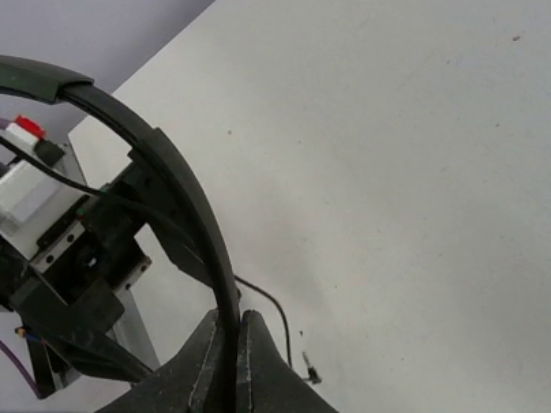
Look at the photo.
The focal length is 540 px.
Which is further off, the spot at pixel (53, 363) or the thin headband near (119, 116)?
spot at pixel (53, 363)
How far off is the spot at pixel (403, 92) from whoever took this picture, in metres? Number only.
0.586
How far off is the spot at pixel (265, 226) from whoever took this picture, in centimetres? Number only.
58.1
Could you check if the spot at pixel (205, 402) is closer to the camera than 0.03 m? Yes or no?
No
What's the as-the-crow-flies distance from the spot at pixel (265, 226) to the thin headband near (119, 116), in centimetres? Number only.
47.1
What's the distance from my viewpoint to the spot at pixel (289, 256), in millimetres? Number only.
548
